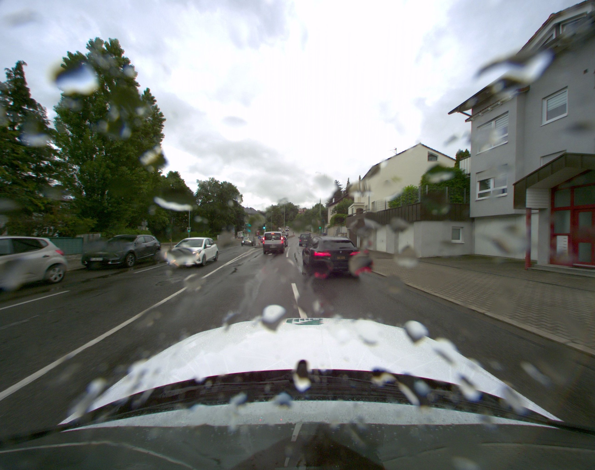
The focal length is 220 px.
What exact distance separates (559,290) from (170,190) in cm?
2839

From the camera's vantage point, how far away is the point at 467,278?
7.29m

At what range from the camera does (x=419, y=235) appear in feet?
45.4

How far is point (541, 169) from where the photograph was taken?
7974 mm

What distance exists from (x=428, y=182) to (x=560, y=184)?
717 cm

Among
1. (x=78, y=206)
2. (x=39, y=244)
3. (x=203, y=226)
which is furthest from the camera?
(x=203, y=226)

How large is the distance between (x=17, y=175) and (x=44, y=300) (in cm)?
1059

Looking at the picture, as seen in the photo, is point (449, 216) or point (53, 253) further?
point (449, 216)

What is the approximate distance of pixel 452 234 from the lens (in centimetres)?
1398

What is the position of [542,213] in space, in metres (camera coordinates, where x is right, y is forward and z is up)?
(9.52, 8.82, 0.78)

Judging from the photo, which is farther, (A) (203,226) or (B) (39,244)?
(A) (203,226)

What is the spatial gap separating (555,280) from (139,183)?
2327 centimetres

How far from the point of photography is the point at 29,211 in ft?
37.8

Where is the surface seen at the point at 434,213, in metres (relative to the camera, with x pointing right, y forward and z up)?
(8.11, 13.62, 1.25)

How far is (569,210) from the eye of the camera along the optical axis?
26.4 feet

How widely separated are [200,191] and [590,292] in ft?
209

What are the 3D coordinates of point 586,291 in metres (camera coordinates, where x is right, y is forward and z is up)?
(7.00, 5.47, -1.39)

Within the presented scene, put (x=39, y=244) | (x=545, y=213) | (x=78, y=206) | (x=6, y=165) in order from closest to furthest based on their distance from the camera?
1. (x=39, y=244)
2. (x=545, y=213)
3. (x=6, y=165)
4. (x=78, y=206)

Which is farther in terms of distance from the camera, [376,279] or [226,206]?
[226,206]

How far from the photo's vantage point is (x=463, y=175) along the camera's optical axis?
48.8ft

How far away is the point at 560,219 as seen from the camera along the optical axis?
8.67 metres

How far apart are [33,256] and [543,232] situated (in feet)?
58.5

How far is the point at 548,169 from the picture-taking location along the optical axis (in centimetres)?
781
